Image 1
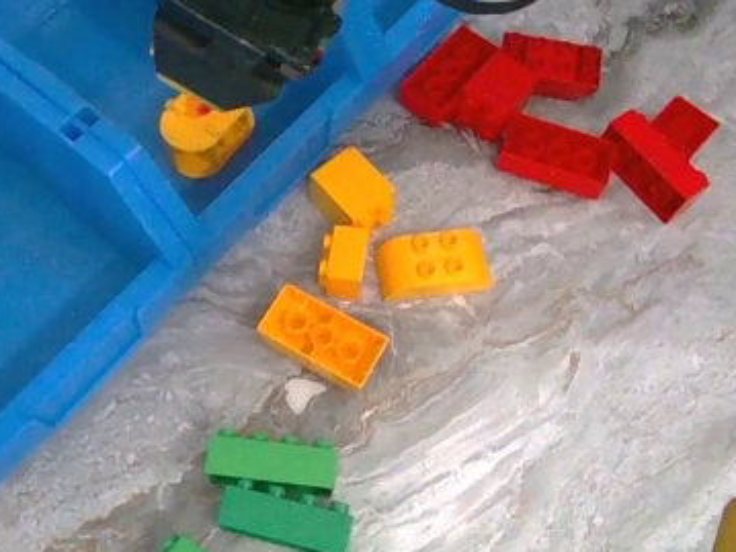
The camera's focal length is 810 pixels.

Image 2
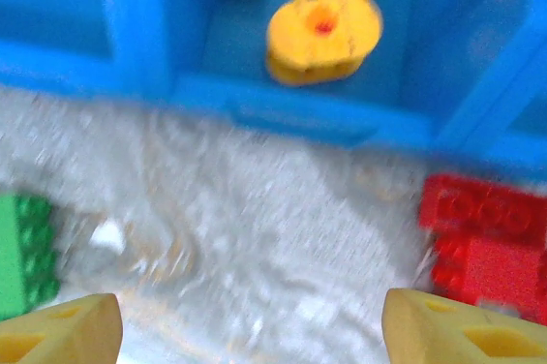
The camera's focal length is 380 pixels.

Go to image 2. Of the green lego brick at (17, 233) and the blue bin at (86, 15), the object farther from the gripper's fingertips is the blue bin.
